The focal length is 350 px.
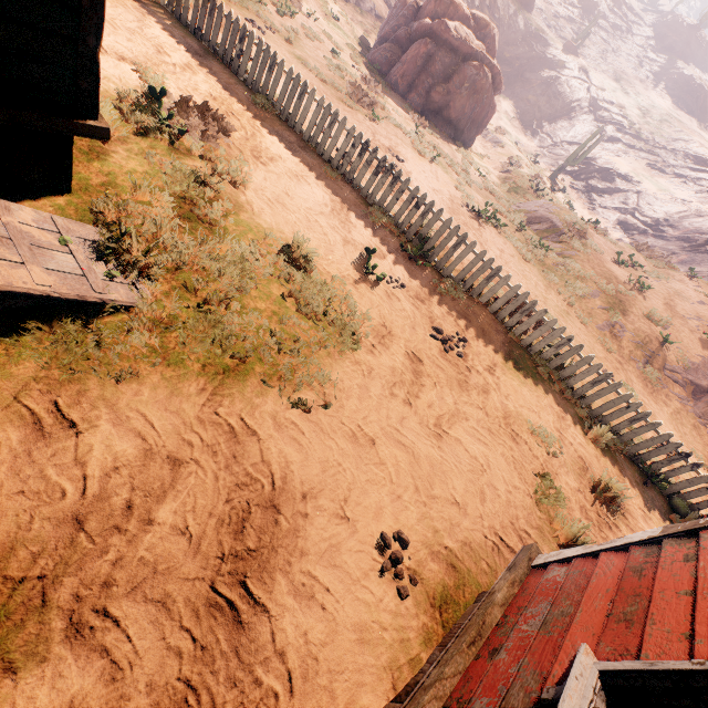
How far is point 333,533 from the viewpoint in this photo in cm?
325

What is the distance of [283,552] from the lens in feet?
9.71

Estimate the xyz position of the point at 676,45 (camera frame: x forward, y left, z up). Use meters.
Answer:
(59.62, -54.31, 51.89)

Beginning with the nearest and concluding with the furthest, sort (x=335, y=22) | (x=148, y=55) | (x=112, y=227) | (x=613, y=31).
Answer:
(x=112, y=227), (x=148, y=55), (x=335, y=22), (x=613, y=31)

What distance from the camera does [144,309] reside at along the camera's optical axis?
3461mm

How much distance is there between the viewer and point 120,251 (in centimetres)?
360

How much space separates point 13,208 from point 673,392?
1580cm

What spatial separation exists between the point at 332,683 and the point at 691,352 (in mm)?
15573

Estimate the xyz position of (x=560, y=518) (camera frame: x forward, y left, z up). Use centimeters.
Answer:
(467, -272, -217)

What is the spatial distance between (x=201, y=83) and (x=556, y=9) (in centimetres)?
7652

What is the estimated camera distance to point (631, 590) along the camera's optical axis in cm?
208

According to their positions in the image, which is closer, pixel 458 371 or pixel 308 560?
pixel 308 560

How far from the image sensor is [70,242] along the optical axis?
10.7ft

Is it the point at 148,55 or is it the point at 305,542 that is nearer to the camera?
the point at 305,542

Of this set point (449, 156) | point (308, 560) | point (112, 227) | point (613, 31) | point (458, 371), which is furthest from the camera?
point (613, 31)

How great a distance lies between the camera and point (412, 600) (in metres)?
3.13

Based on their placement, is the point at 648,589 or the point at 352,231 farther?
the point at 352,231

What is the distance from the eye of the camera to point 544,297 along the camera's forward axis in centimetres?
1101

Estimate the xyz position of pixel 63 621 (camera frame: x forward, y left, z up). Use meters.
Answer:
(2.09, 1.72, -1.58)

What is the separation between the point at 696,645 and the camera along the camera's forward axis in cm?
150

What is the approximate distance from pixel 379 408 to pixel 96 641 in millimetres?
3257

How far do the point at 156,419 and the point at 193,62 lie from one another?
868 centimetres

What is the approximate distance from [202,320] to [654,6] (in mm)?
104627
